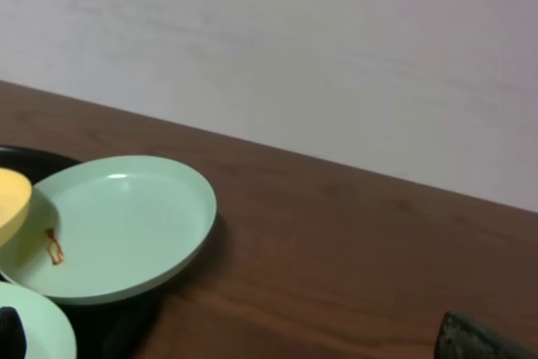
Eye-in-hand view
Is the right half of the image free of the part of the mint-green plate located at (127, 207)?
yes

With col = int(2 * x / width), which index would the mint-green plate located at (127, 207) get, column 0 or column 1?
column 0

